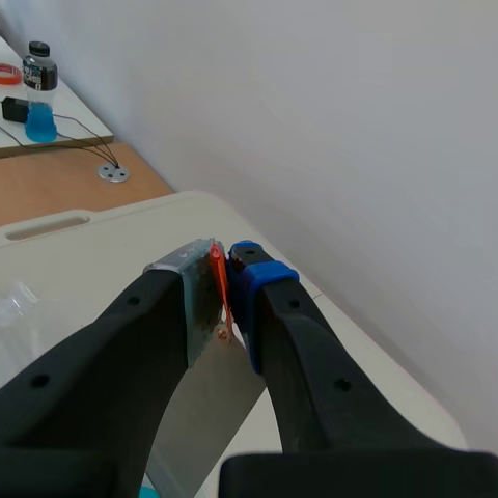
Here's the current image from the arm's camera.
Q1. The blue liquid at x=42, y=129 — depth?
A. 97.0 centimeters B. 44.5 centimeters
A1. A

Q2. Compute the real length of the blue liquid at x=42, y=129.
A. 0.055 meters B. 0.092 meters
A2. B

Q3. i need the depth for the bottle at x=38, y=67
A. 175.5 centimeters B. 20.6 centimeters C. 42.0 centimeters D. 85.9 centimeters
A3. D

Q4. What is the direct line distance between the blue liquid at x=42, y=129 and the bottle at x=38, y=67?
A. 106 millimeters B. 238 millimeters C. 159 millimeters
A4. C

